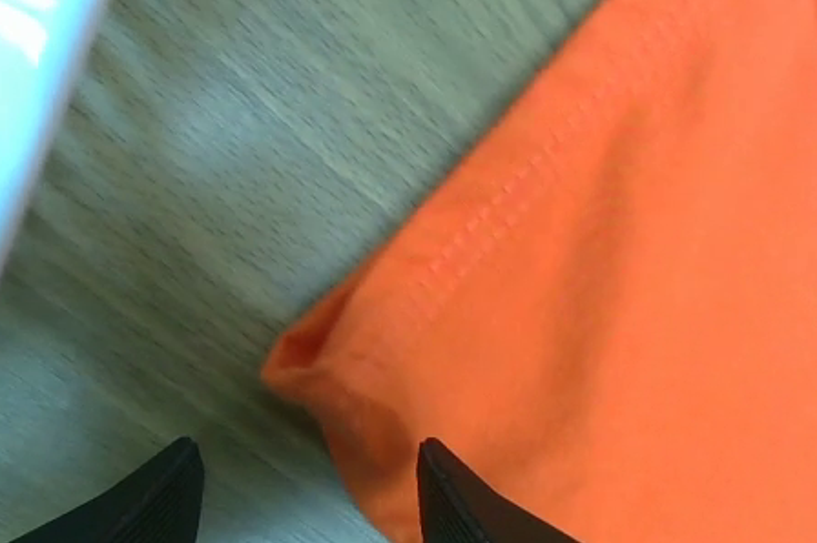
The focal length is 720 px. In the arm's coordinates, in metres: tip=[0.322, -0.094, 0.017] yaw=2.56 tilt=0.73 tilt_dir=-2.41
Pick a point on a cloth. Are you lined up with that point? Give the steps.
Cloth: pixel (644, 310)
Spot straight below the gripper: (300, 436)
Error right in the picture ≈ 0.083 m
Error up in the picture ≈ 0.026 m
Picture right, in the arm's axes = (cos(yaw), sin(yaw)) = (cos(2.56), sin(2.56)) = (-0.836, 0.549)
Picture up, in the arm's axes = (-sin(yaw), cos(yaw)) = (-0.549, -0.836)
Move = error right × picture right + error up × picture up = 0.083 × (-0.836, 0.549) + 0.026 × (-0.549, -0.836) = (-0.084, 0.024) m
New position = tip + move = (0.322, -0.094) + (-0.084, 0.024) = (0.238, -0.070) m
Length of the move = √((-0.084)² + 0.024²) = 0.087 m
Lined up (within 0.02 m)? 0.087 ≥ 0.02, so no
